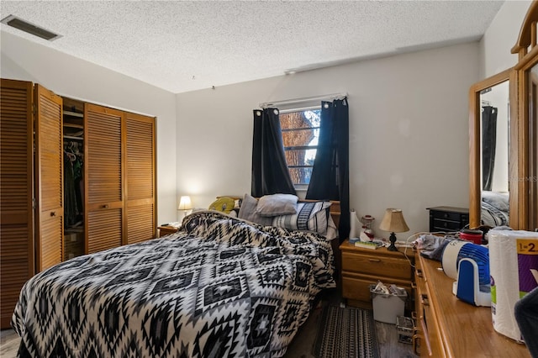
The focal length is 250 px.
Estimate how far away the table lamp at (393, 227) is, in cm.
220.5
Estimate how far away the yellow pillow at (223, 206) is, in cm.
325.6
